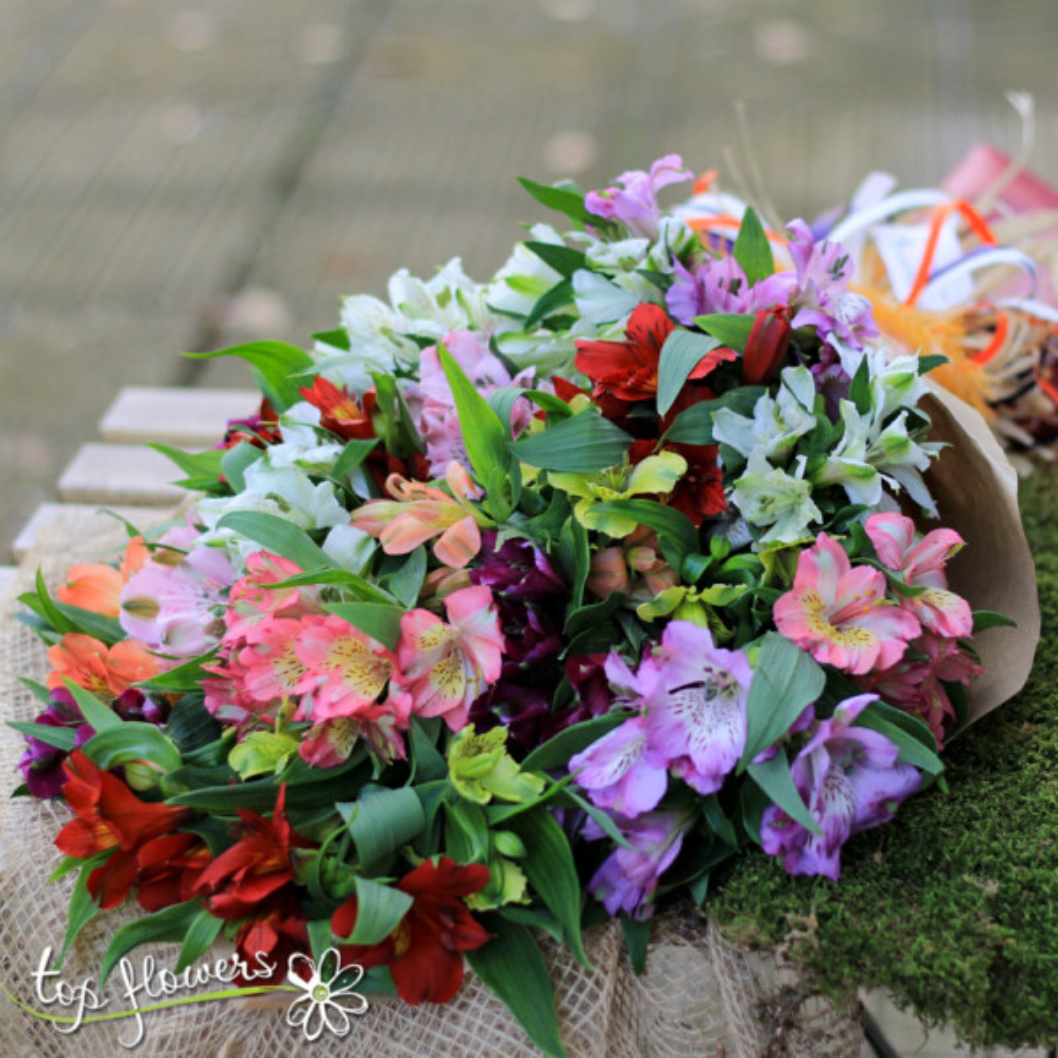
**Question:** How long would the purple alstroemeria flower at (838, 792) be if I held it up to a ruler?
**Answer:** ~2.7in.

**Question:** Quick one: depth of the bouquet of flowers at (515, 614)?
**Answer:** ~26.9in.

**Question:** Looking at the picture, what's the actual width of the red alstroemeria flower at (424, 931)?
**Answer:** ~1.9in.

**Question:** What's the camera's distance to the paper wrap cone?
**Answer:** ~29.2in.

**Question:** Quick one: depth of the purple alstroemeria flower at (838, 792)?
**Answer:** ~26.0in.

